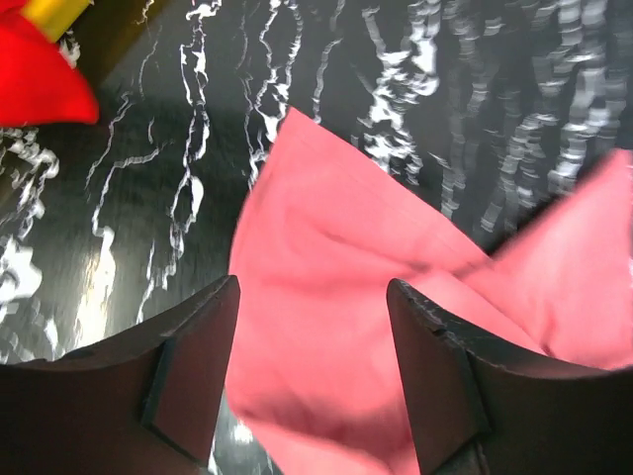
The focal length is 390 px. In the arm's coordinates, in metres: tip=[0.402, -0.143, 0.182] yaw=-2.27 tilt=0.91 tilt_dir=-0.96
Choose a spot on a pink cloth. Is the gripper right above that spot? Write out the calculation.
Pink cloth: at (328, 230)
Spot straight below the gripper: (247, 265)
Error right in the image ≈ 0.068 m
Error up in the image ≈ 0.030 m
Image right, in the arm's axes = (cos(yaw), sin(yaw)) = (cos(-2.27), sin(-2.27)) = (-0.644, -0.765)
Image up, in the arm's axes = (-sin(yaw), cos(yaw)) = (0.765, -0.644)
Move = error right × image right + error up × image up = 0.068 × (-0.644, -0.765) + 0.030 × (0.765, -0.644) = (-0.021, -0.071) m
Goal = tip + move = (0.402, -0.143) + (-0.021, -0.071) = (0.381, -0.214) m
Distance to move = √((-0.021)² + (-0.071)²) = 0.074 m
Lined up (within 0.02 m)? 0.074 ≥ 0.02, so no
